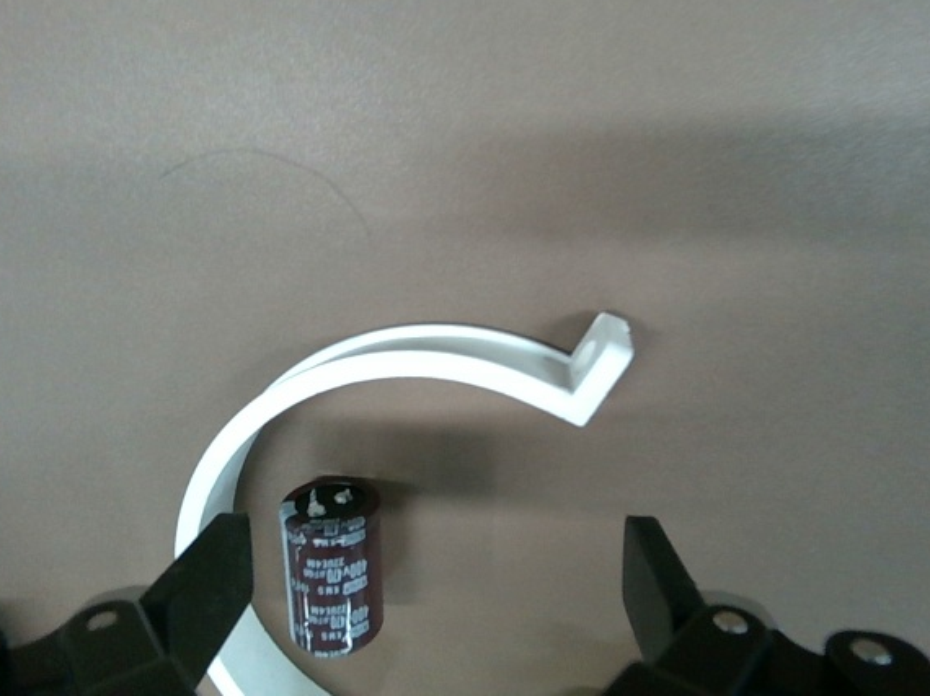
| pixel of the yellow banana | No yellow banana in view. |
